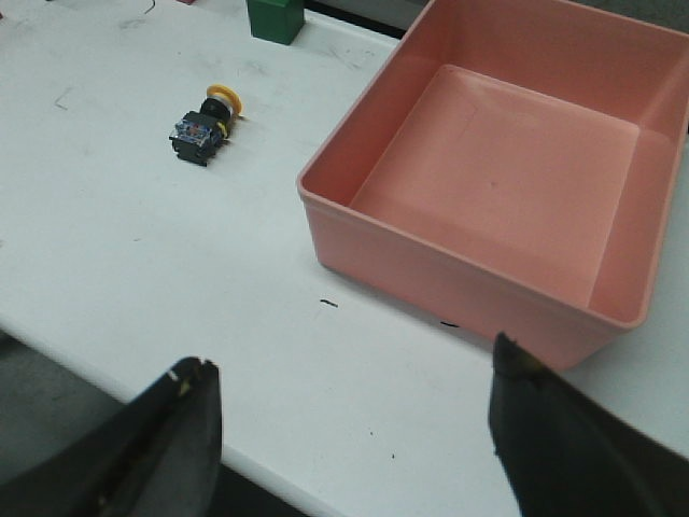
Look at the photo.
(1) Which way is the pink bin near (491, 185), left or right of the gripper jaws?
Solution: right
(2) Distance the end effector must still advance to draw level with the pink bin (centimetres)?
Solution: 38.9
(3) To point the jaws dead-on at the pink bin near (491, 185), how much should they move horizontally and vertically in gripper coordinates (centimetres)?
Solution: right: 13.4, down: 5.1
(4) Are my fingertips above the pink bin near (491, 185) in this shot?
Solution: no
